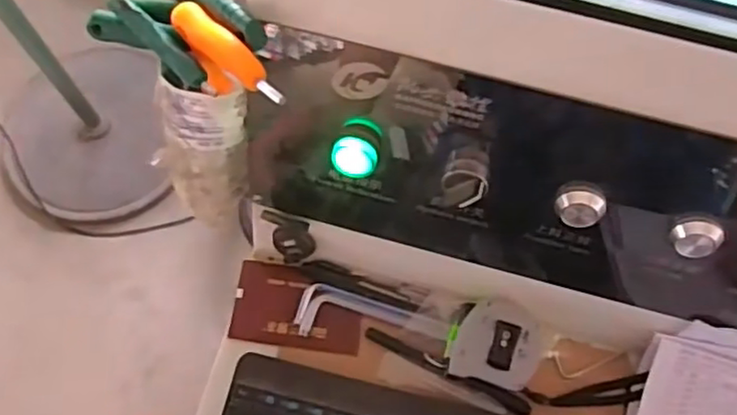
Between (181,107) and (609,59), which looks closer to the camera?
(609,59)

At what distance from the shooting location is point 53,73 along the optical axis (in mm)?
1294

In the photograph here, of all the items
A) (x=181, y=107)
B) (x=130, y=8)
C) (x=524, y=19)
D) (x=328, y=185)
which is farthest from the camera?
(x=328, y=185)

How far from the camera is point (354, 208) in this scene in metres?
0.47

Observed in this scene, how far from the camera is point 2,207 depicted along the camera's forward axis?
4.714ft

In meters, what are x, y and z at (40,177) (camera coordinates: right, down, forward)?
(-0.770, -0.071, 1.525)

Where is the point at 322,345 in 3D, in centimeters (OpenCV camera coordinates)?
(-3.6, 11.0, 51.7)

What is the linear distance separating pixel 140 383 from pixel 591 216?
46.57 inches

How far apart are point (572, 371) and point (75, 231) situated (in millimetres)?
1190

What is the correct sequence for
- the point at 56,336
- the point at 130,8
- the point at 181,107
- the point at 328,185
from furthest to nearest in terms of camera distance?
the point at 56,336 → the point at 328,185 → the point at 181,107 → the point at 130,8

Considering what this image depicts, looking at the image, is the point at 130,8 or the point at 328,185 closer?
the point at 130,8

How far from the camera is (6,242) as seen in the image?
1.39 meters

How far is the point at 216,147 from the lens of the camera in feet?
1.43

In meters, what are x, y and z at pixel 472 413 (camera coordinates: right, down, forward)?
(0.078, 0.155, 0.489)

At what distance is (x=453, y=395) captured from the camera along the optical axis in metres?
0.49

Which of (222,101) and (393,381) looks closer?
(222,101)

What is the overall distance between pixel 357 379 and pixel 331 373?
2.1 cm

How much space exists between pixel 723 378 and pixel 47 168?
4.855 ft

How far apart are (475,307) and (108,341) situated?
3.467 ft

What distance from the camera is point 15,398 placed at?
4.230 feet

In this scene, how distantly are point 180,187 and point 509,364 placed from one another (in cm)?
27.3

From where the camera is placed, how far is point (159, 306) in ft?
4.67

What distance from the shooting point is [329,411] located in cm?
48.5
